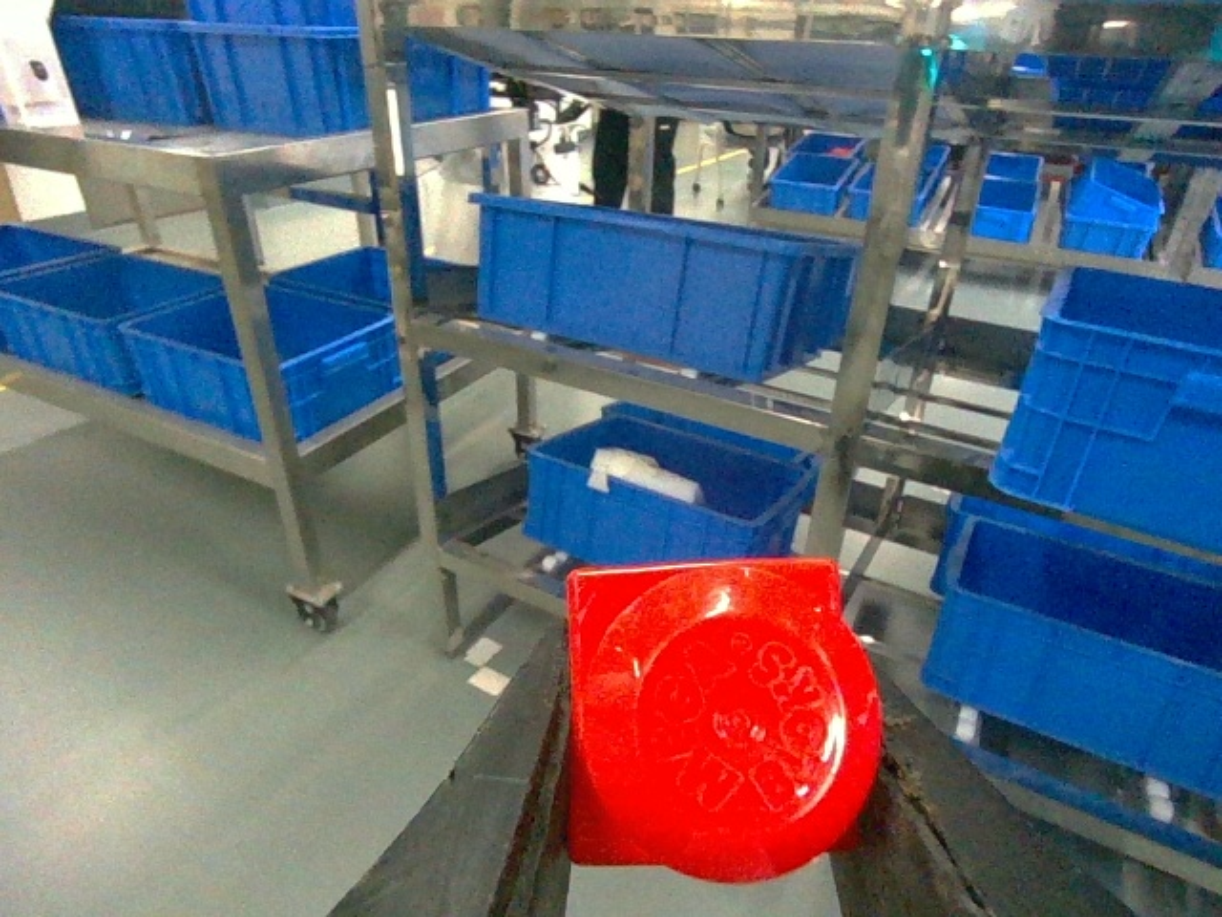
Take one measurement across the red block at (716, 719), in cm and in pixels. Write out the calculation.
Physical span ≈ 2.9 cm
Edge pixels: (569, 719), (883, 719)
Apparent span = 883 - 569 = 314 px
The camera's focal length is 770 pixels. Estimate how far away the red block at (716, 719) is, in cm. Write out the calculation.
Distance from the camera = focal length × physical span / apparent span = 770 × 2.9 / 314 = 7.1 cm
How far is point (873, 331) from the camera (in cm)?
79.2
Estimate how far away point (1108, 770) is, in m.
1.098
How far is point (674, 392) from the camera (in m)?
0.937
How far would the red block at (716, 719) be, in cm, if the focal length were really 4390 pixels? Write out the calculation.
Distance from the camera = focal length × physical span / apparent span = 4390 × 2.9 / 314 = 40.5 cm
